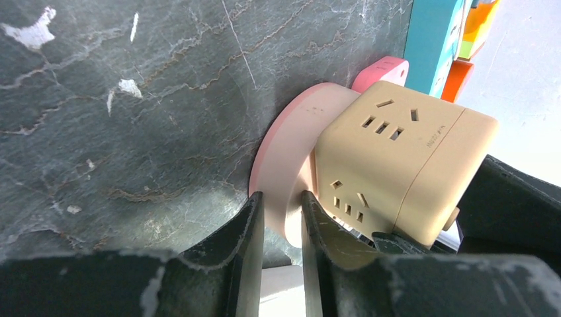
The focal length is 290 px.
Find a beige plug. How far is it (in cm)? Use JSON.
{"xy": [402, 146], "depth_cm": 11.4}
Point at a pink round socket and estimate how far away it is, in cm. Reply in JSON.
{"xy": [283, 171], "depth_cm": 13.6}
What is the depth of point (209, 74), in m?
0.11
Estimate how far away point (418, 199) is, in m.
0.10
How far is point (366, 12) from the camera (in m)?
0.17
